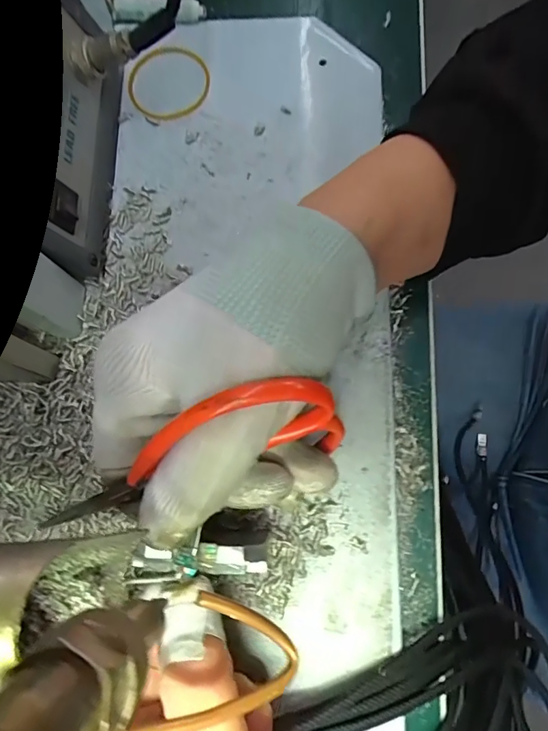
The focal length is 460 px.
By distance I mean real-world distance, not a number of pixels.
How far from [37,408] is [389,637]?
0.189 meters

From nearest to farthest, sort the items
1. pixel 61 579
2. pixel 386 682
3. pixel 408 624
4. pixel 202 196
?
pixel 61 579
pixel 386 682
pixel 408 624
pixel 202 196

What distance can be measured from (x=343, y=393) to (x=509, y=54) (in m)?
0.164

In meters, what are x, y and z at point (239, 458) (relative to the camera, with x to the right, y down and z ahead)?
(-0.011, 0.029, 0.144)

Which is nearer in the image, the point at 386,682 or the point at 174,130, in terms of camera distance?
the point at 386,682

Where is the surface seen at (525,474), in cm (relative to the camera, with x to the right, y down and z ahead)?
(20.2, 8.7, 36.7)

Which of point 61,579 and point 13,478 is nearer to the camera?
point 61,579

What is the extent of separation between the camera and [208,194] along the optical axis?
9.49 inches

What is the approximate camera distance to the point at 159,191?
24.2 centimetres

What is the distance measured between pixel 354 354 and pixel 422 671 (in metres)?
0.139

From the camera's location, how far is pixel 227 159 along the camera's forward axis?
24.3 centimetres

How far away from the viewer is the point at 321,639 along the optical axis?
0.195 m

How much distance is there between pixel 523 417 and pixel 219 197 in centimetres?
32.3

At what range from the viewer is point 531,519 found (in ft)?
1.177

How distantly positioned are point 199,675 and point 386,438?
12.0cm

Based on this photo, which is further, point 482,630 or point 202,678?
point 482,630

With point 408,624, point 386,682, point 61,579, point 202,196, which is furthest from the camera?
point 202,196

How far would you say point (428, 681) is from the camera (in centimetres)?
19.1

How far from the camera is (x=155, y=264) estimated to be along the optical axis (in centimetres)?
23.3

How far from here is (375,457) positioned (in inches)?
8.19

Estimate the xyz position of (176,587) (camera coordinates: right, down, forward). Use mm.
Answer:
(-33, 75, 155)

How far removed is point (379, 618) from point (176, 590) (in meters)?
0.094

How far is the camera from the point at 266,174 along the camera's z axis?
24.0 centimetres
